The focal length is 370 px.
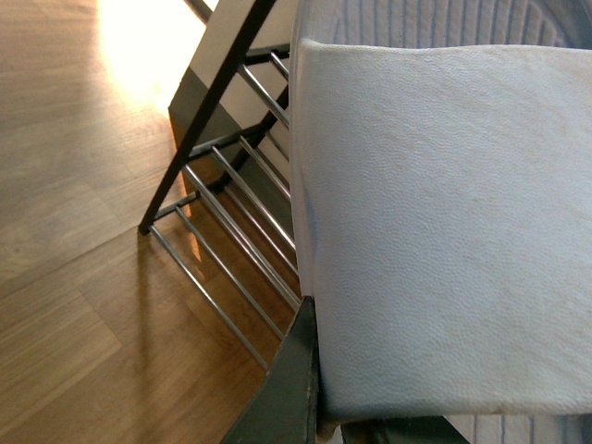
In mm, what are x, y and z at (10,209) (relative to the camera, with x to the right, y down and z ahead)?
(-426, -25, 543)

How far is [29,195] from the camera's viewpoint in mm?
568

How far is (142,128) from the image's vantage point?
29.76 inches

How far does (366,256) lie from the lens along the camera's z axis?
2.71 inches

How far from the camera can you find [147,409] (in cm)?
51.2

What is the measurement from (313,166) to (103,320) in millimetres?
558

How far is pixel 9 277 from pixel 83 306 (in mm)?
101

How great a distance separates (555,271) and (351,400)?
0.141ft

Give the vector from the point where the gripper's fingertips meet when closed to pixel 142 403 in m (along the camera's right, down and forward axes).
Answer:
(-0.223, 0.227, 0.413)

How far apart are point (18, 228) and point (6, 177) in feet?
0.31

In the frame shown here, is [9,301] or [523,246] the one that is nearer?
[523,246]

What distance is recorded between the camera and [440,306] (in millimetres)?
63

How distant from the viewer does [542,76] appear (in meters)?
0.09

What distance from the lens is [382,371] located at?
63mm

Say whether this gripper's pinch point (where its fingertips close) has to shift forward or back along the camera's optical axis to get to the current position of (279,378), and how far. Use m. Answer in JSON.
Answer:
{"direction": "back", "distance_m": 0.035}

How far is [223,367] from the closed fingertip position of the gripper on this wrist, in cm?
54.7

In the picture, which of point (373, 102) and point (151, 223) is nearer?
point (373, 102)

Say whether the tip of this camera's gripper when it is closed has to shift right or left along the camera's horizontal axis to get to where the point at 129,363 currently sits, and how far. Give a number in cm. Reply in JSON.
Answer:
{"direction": "left", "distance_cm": 24.9}

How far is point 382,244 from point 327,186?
0.02 meters

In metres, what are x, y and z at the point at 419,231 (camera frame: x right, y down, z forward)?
(0.023, 0.001, 0.068)

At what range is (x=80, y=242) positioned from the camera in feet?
1.88

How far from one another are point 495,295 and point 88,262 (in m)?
0.62

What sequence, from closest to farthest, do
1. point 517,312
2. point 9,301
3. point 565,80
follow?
point 517,312 < point 565,80 < point 9,301

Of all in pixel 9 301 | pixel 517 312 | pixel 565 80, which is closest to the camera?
pixel 517 312

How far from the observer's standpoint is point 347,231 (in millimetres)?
72

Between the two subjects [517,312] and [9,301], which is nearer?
[517,312]

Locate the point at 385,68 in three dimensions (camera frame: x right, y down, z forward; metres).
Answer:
(0.021, -0.037, 0.086)
